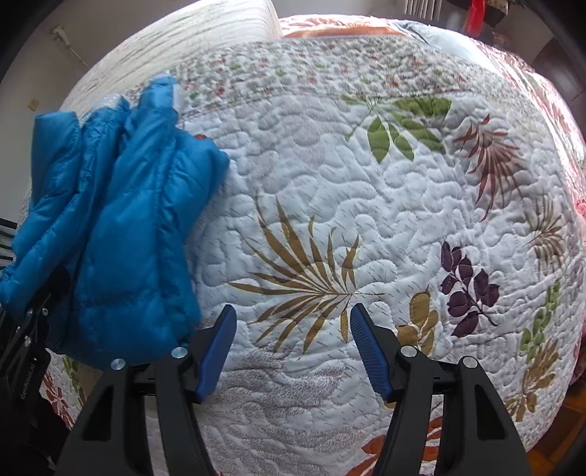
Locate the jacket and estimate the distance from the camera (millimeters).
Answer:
(117, 227), 103 millimeters

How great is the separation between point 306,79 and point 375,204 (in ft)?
0.523

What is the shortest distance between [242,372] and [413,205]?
18.4 centimetres

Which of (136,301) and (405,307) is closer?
(136,301)

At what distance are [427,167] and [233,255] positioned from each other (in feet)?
0.612

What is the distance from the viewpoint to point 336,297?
0.145 metres

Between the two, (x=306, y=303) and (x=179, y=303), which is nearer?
(x=179, y=303)

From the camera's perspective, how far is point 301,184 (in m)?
0.162

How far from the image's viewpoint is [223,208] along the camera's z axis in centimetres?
16.9

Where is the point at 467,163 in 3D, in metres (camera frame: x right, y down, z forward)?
(0.179, -0.088, 0.167)

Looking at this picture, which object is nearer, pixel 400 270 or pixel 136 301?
pixel 136 301

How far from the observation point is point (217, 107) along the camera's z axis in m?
0.190

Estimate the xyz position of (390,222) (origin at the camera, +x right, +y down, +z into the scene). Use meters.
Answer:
(0.074, -0.020, 0.159)

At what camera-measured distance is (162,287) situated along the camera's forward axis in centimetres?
11.9

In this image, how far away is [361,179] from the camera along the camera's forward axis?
0.555ft

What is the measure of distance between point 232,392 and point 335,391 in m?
0.076

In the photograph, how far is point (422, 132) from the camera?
0.590ft

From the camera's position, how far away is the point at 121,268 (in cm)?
10.3
